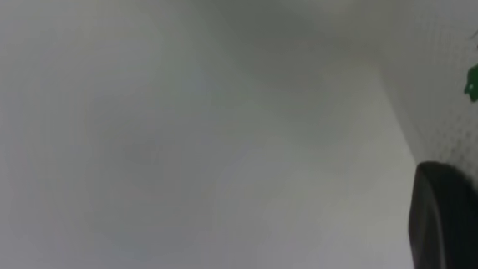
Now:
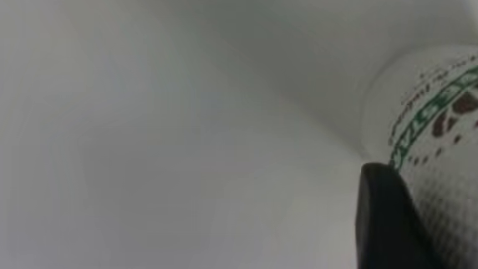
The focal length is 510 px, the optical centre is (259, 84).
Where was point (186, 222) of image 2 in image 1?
[196, 178]
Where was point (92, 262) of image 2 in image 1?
[111, 214]
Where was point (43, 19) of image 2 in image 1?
out of view
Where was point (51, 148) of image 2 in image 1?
[73, 109]
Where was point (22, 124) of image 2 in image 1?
[48, 86]
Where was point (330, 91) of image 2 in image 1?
[326, 57]
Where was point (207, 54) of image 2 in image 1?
[214, 23]
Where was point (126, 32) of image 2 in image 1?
[140, 3]
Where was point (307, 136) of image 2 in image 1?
[305, 99]
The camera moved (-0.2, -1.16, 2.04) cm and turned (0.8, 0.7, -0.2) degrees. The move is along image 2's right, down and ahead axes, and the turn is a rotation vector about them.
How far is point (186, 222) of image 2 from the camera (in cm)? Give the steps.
Same point in image 1: (196, 178)
Lens distortion: small
Without the rotation = (196, 178) rotated by (-0.8, -0.7, 0.2) degrees = (189, 185)
Disparity in y = 185 - 222 = -37 px
Pixels from centre = 185 - 84 = 101 px
Depth = (focal length · move down - pixels from centre · move ahead) / disparity = (510 · (-1.16) - 101 · 2.04) / (-37) = (-591.6 - 206.04) / (-37) = -797.64 / (-37) = 21.6 cm
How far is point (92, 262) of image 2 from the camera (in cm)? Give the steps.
Same point in image 1: (111, 214)
Lens distortion: small
Without the rotation = (111, 214) rotated by (-0.8, -0.7, 0.2) degrees = (103, 222)
Disparity in y = 222 - 262 = -40 px
Pixels from centre = 222 - 84 = 138 px
Depth = (focal length · move down - pixels from centre · move ahead) / disparity = (510 · (-1.16) - 138 · 2.04) / (-40) = (-591.6 - 281.52) / (-40) = -873.12 / (-40) = 21.8 cm
